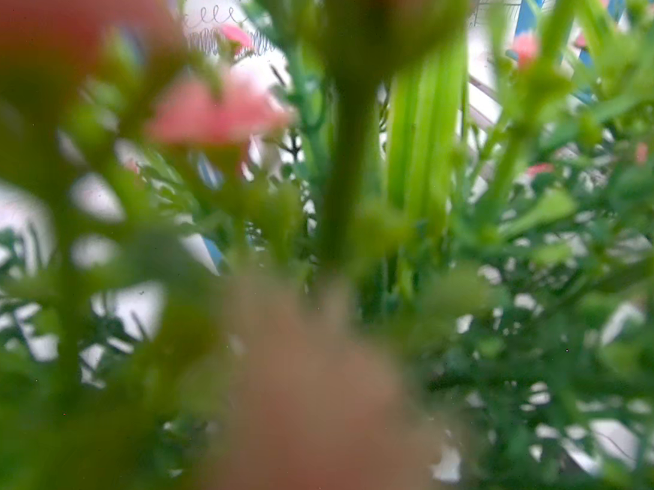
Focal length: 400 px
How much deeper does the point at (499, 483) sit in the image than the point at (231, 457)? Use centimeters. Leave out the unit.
4.6
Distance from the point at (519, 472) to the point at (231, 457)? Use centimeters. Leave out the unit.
5.4
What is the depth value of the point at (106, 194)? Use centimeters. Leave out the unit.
6.0
